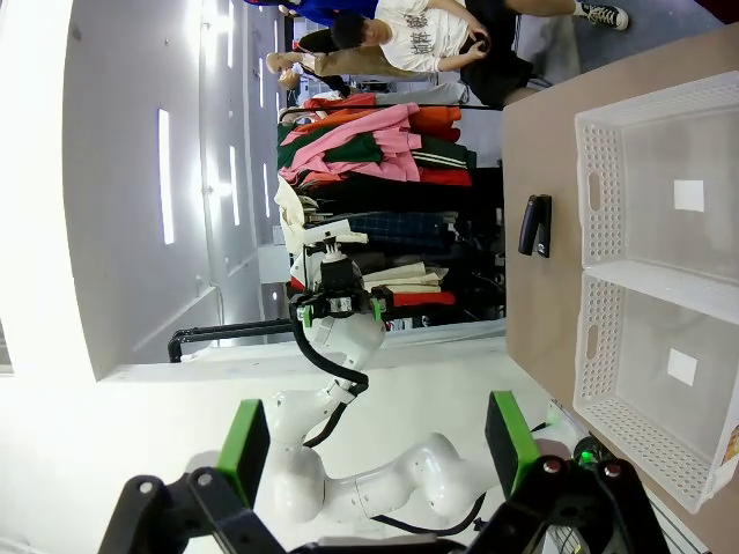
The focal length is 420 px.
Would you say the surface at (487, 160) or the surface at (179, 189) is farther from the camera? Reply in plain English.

the surface at (179, 189)

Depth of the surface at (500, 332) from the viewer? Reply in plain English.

The surface at (500, 332) sits about 2.31 metres away.

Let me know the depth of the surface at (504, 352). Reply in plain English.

Estimated at 2.01 metres.

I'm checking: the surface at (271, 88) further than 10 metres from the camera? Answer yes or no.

no

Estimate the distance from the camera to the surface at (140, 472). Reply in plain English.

The depth is 1.86 metres.

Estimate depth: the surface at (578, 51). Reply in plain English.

Maybe 1.71 metres.

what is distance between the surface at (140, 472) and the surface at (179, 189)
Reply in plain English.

I'd say 2.33 metres.

